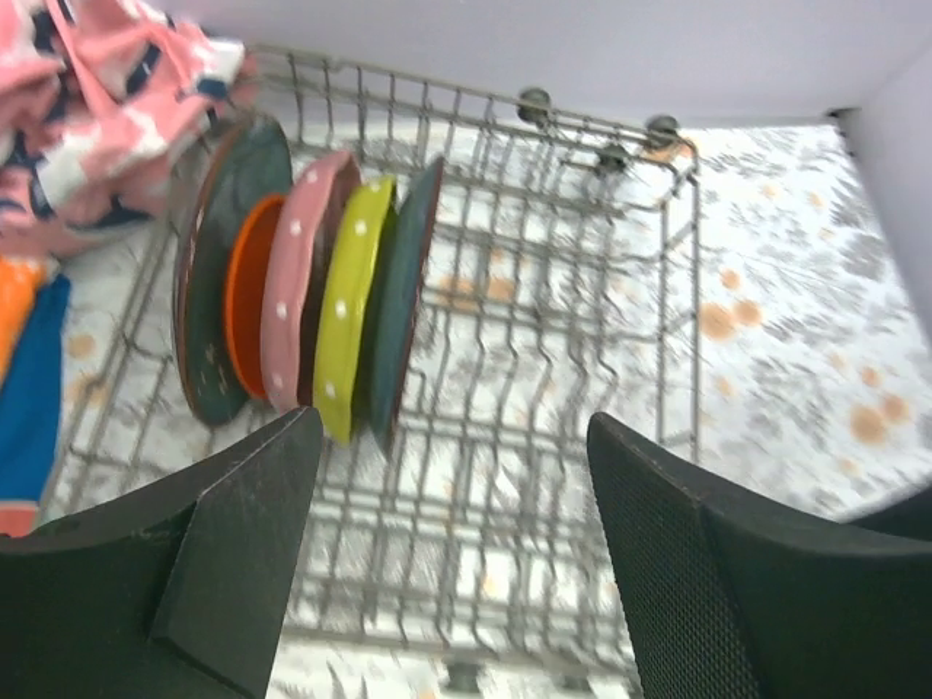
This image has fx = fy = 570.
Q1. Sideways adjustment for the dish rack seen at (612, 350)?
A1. Right 14.9 centimetres

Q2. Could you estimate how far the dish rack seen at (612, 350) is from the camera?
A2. 54.2 centimetres

